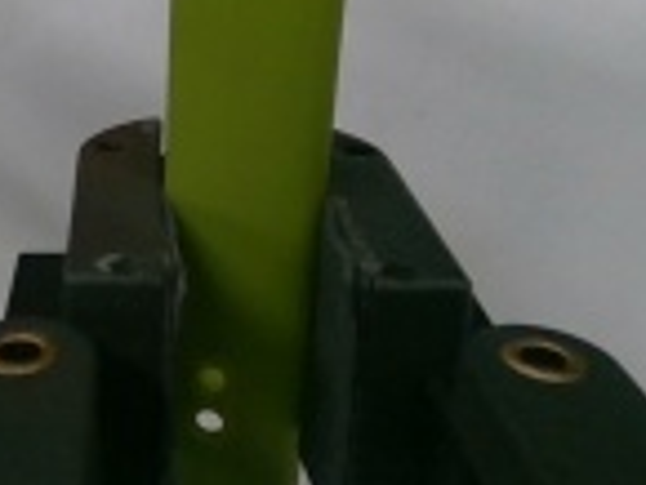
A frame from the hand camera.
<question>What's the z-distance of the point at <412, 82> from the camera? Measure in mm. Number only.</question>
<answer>240</answer>
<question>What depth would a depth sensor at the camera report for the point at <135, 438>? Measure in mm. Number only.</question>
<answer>76</answer>
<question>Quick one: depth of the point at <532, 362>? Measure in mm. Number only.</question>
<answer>75</answer>
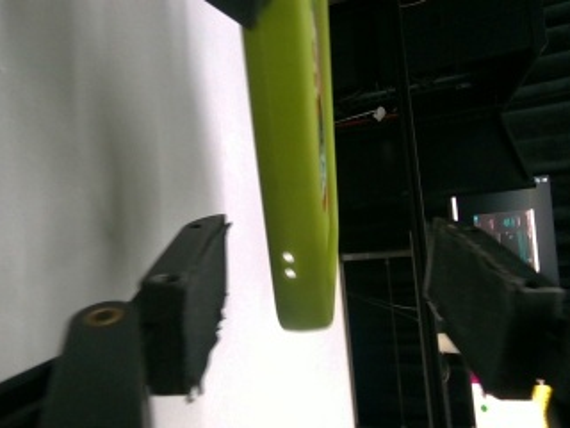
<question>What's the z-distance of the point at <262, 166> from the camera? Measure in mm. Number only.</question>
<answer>90</answer>
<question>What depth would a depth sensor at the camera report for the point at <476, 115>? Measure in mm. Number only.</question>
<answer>1182</answer>
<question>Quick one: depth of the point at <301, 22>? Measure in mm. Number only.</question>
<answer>65</answer>
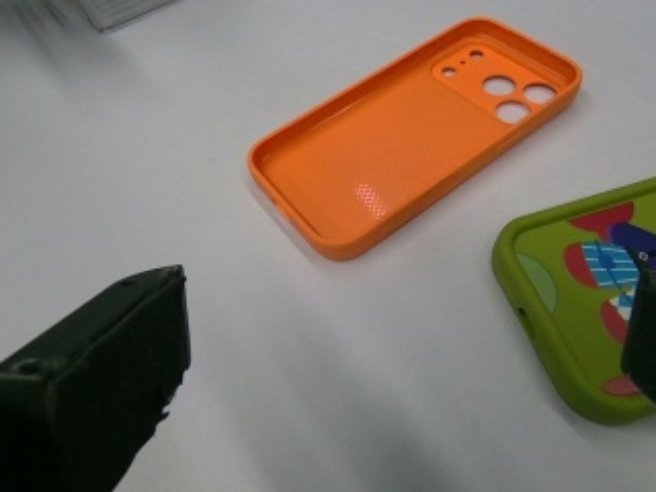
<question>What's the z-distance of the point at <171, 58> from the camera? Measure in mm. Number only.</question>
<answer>277</answer>
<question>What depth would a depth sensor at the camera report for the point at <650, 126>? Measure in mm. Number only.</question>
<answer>189</answer>
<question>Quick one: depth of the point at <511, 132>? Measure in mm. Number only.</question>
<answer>189</answer>
